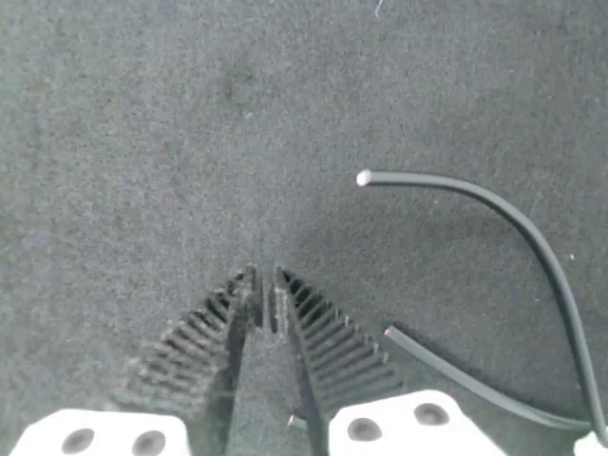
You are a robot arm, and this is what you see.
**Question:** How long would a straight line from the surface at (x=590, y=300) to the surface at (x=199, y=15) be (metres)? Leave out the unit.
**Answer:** 0.157

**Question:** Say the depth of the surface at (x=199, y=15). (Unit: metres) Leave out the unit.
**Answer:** 0.135

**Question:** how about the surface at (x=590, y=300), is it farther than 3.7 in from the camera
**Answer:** yes

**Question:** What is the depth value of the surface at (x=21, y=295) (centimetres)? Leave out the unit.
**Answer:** 14.6

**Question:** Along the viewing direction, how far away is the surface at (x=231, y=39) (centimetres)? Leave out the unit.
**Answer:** 13.6

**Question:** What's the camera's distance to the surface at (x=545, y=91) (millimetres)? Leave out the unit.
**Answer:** 137

